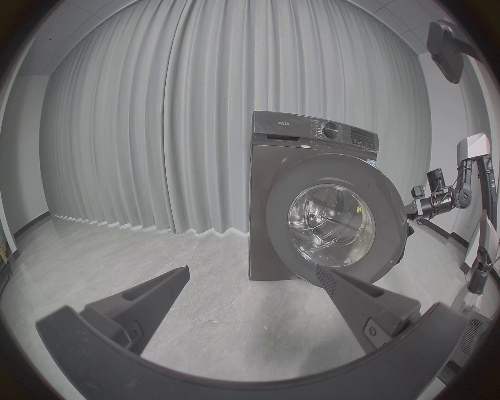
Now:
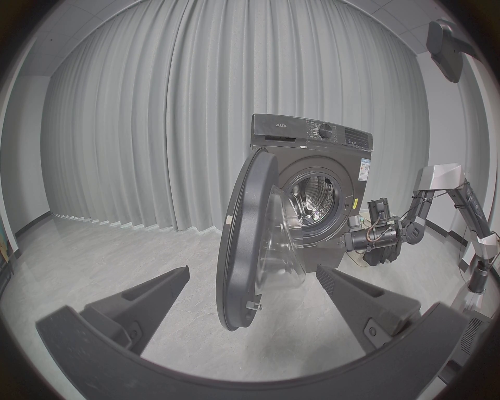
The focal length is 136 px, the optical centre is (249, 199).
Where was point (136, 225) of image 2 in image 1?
[135, 226]
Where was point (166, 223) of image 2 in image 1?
[164, 225]
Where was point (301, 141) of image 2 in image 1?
[305, 140]
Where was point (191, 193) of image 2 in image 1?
[189, 194]
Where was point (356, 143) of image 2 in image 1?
[362, 143]
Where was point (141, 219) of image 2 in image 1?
[139, 220]
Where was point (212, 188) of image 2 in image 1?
[211, 189]
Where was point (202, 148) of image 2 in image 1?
[201, 147]
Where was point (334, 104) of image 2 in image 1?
[337, 103]
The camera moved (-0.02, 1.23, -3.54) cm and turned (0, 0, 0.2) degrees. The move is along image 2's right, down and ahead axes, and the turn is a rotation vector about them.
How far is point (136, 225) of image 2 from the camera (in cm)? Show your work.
Match in image 1: (135, 226)
Lens distortion: too large to triangulate
Depth: about 116.5 cm
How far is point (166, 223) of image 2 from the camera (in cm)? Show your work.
Match in image 1: (164, 225)
Lens distortion: too large to triangulate
Depth: about 117.3 cm
